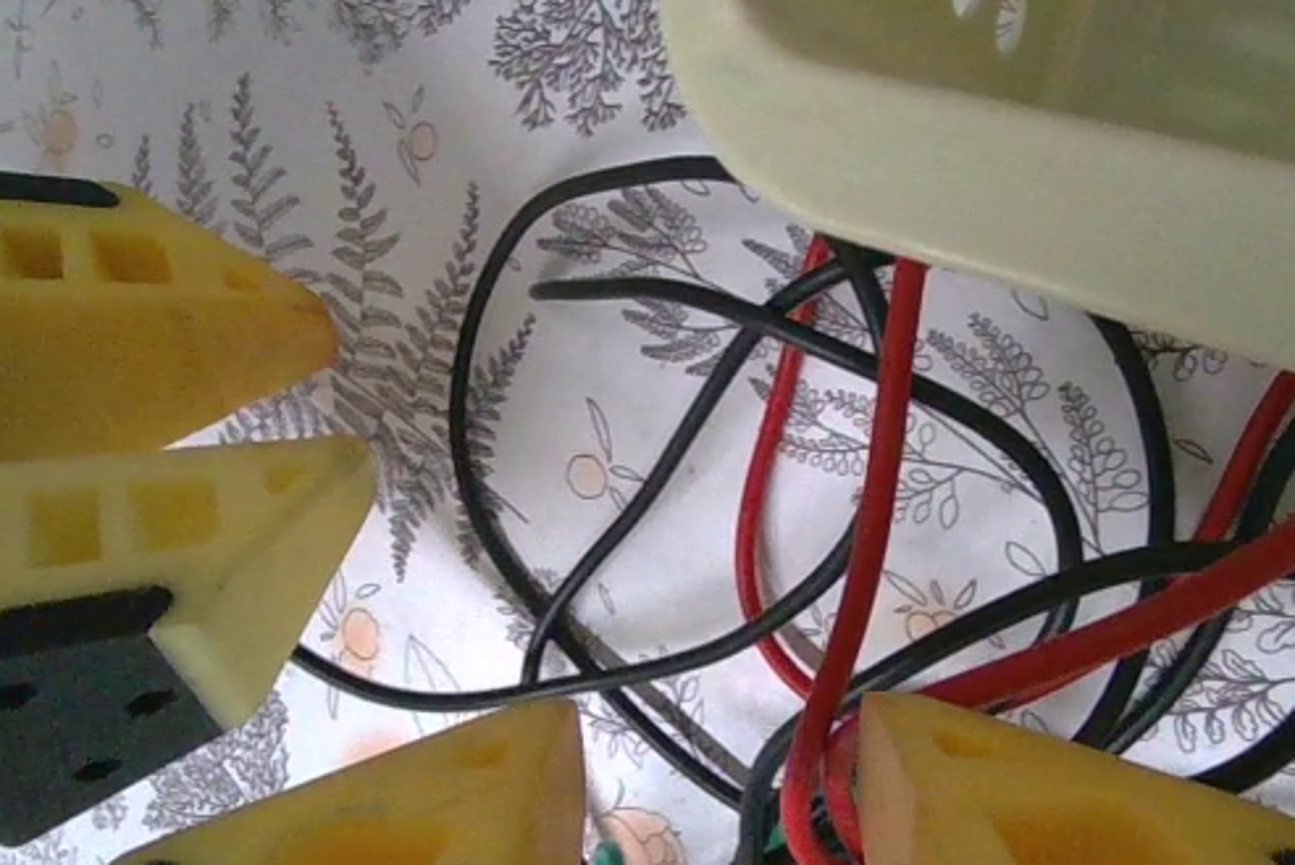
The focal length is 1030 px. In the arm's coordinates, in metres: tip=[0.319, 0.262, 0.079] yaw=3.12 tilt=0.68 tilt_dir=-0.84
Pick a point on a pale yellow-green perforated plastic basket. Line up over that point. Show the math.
Pale yellow-green perforated plastic basket: pixel (1141, 24)
Going straight down, the gripper lands at: (932, 607)
Error right in the image ~ 0.031 m
Error up in the image ~ 0.079 m
Image right, in the arm's axes = (cos(yaw), sin(yaw)) = (cos(3.12), sin(3.12)) = (-1.000, 0.022)
Image up, in the arm's axes = (-sin(yaw), cos(yaw)) = (-0.022, -1.000)
Move = error right * image right + error up * image up = 0.031 * (-1.000, 0.022) + 0.079 * (-0.022, -1.000) = (-0.033, -0.078) m
Goal = tip + move = (0.319, 0.262) + (-0.033, -0.078) = (0.286, 0.184) m
Length of the move = sqrt((-0.033)**2 + (-0.078)**2) = 0.085 m
Lined up already (within 0.02 m)? 0.085 >= 0.02, so no
